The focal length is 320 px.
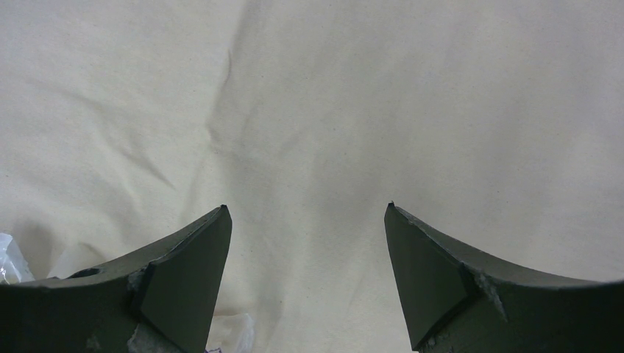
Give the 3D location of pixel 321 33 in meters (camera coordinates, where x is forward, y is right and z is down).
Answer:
(0.217, 0.008, -0.099)

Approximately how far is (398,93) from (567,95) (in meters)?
0.118

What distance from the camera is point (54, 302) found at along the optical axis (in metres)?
0.047

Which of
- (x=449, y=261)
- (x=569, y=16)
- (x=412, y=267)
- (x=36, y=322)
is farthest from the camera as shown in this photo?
(x=569, y=16)

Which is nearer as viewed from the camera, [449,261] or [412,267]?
[449,261]

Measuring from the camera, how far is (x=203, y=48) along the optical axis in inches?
8.57

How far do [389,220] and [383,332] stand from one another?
13.0cm

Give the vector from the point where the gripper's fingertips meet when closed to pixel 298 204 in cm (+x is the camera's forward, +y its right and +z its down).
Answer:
(7.5, -0.7, 0.2)

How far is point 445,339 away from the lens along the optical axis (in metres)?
0.084

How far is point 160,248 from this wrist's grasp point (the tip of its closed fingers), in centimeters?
7.0

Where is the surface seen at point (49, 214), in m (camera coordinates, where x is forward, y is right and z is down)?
(0.226, -0.187, 0.026)

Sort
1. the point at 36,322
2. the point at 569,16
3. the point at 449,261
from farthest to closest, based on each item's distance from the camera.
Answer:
the point at 569,16
the point at 449,261
the point at 36,322

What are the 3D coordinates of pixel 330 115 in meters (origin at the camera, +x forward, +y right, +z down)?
(0.220, 0.014, -0.043)

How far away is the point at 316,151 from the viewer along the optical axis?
222mm

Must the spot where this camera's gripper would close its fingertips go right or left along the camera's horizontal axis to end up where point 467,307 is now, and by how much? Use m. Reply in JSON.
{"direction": "right", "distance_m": 0.037}

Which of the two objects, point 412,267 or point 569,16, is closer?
point 412,267

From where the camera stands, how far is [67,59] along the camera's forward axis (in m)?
0.219

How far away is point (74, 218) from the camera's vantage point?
0.226 meters

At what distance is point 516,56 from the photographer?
0.217 metres

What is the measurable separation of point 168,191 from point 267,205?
0.231 ft

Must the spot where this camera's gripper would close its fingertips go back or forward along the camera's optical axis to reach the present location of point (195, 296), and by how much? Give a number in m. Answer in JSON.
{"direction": "back", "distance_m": 0.046}

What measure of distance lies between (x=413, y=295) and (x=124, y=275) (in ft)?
0.291

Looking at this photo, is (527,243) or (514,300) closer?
(514,300)

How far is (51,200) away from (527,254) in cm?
34.3

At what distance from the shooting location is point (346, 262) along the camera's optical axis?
227 millimetres

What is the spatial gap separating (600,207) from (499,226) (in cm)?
7.3

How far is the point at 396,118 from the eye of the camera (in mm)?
220
